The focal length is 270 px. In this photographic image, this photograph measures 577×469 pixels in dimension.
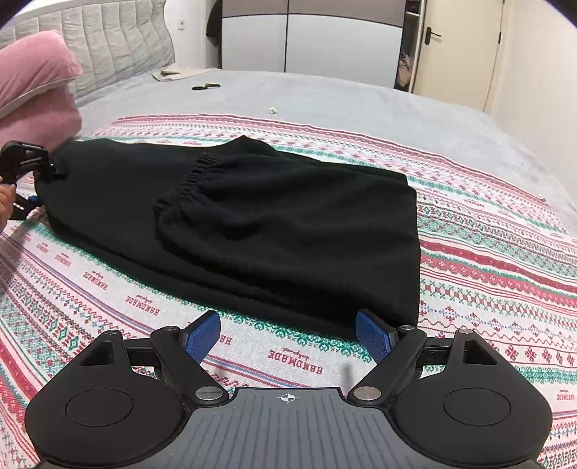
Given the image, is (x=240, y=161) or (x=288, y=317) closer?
(x=288, y=317)

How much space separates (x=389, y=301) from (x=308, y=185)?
144mm

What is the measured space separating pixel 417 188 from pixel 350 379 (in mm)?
293

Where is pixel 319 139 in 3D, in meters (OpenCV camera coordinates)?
(0.051, -0.200, 0.457)

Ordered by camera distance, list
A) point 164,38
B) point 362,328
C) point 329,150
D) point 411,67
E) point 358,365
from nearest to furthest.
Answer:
point 362,328, point 358,365, point 329,150, point 164,38, point 411,67

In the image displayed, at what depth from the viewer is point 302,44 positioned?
1583mm

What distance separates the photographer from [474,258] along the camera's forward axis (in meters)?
0.26

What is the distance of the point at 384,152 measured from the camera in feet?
1.46

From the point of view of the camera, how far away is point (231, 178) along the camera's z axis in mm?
257

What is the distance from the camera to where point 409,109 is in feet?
2.44

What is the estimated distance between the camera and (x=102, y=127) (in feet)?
1.81

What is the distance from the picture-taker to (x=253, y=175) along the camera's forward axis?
0.26 metres

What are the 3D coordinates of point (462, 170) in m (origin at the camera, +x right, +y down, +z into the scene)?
(0.331, -0.153, 0.429)

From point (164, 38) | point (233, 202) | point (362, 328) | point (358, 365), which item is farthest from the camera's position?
point (164, 38)

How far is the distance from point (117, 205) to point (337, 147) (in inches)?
13.82

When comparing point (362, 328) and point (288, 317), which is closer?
point (362, 328)

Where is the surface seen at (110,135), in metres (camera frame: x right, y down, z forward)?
(-0.425, -0.267, 0.487)

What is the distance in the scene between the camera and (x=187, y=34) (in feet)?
4.91

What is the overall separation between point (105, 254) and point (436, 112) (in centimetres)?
103.1

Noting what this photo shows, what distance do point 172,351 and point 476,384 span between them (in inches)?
3.50

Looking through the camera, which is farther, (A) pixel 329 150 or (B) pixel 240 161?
(A) pixel 329 150

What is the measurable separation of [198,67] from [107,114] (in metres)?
1.58

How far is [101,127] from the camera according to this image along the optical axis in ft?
1.81
